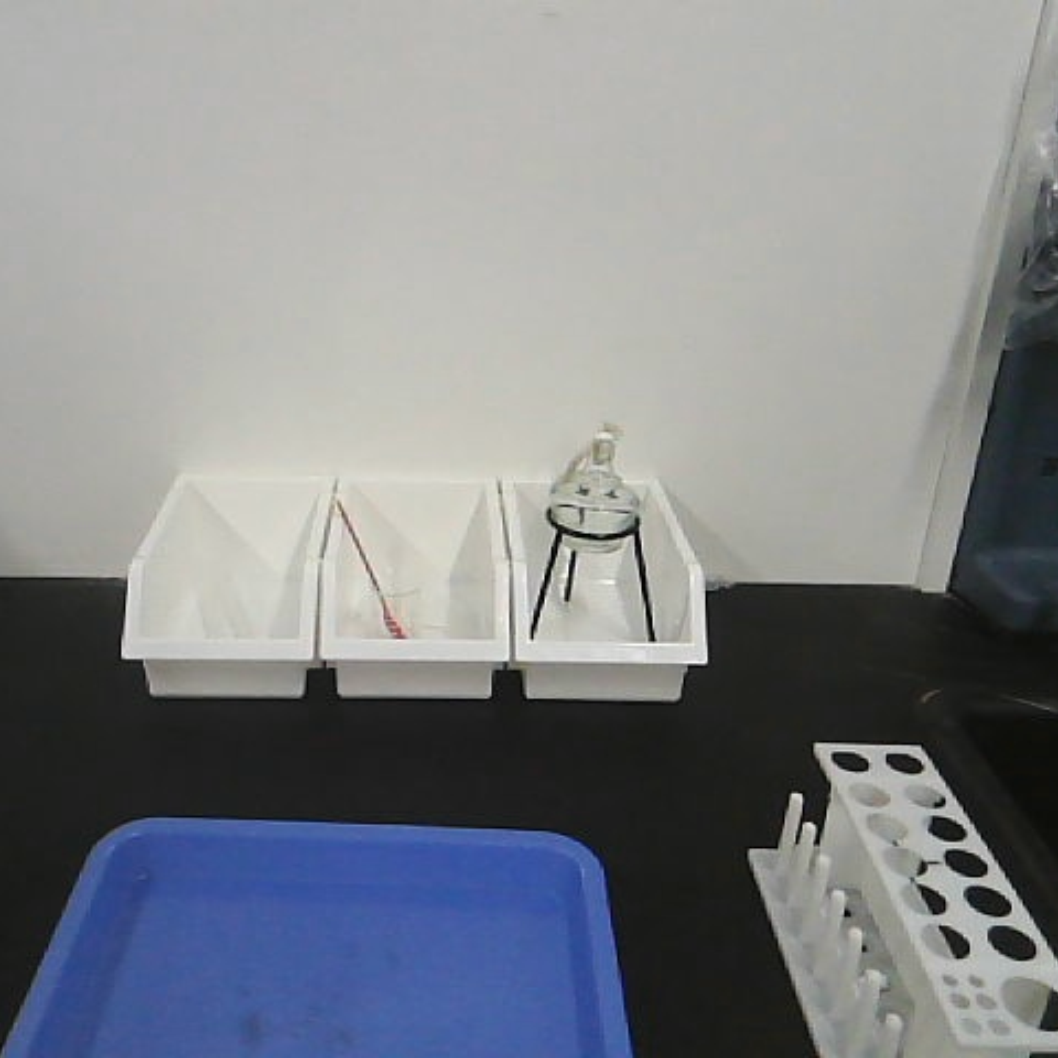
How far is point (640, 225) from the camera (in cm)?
95.6
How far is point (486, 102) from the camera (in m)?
0.915
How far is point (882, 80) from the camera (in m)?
0.904
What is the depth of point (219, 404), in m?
1.026
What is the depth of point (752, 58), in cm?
90.2
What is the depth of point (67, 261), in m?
0.980
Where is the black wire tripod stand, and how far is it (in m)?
(651, 624), 0.994 m
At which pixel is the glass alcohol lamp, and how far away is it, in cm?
(596, 516), 94.0 cm
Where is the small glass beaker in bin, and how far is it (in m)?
(397, 598), 1.043 m
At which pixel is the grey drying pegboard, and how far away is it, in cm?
(1041, 545), 103.8 cm
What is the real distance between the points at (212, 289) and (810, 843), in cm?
67.0
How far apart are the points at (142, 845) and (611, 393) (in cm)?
57.6
